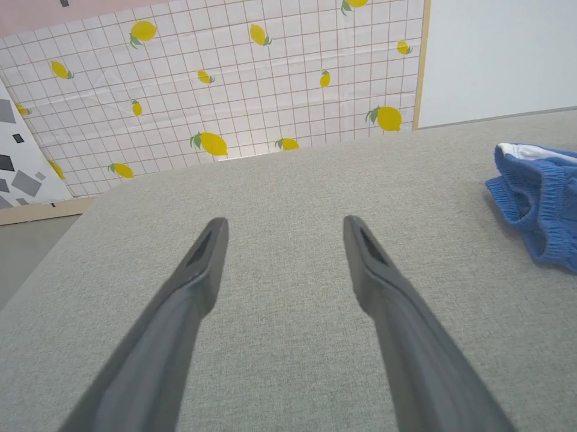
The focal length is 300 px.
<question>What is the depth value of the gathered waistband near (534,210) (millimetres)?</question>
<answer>about 236mm</answer>
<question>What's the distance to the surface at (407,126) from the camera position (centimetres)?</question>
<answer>about 97.7cm</answer>
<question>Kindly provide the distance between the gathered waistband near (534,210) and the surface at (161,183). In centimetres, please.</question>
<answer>about 44.7cm</answer>
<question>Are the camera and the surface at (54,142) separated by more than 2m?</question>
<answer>nope</answer>
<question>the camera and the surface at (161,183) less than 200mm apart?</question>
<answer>nope</answer>
